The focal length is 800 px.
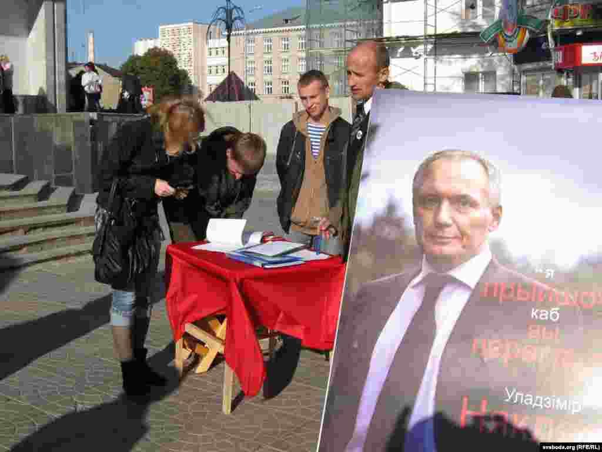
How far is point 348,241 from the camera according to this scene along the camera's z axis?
4902 millimetres

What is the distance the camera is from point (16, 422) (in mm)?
4262

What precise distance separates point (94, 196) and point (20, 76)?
24.8 feet

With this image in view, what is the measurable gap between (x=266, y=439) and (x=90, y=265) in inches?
220

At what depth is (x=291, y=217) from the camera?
5035 millimetres

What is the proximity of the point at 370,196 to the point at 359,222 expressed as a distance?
0.10 metres

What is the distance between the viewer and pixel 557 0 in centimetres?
2717

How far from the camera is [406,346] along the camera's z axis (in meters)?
2.49

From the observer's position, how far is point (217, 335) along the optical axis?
16.4ft

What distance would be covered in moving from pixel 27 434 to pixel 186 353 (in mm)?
1321

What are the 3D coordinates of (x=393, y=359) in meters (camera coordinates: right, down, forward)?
(0.29, 0.42, 2.49)

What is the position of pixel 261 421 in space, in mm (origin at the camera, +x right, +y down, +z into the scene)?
(-214, 1065, 4348)

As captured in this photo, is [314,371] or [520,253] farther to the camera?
[314,371]

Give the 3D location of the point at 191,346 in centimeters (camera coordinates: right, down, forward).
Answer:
(-72, 79, 524)

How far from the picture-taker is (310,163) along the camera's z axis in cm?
496

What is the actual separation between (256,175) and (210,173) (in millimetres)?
334

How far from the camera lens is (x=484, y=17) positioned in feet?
124

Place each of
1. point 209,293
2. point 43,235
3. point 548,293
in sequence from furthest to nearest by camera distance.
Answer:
point 43,235
point 209,293
point 548,293

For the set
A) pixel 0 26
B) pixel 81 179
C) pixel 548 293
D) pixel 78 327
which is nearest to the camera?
pixel 548 293

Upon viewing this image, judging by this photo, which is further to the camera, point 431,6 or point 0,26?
point 431,6

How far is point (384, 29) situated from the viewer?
40.1 meters

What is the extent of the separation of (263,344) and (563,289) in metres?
3.41

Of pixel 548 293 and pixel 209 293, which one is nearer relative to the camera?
pixel 548 293
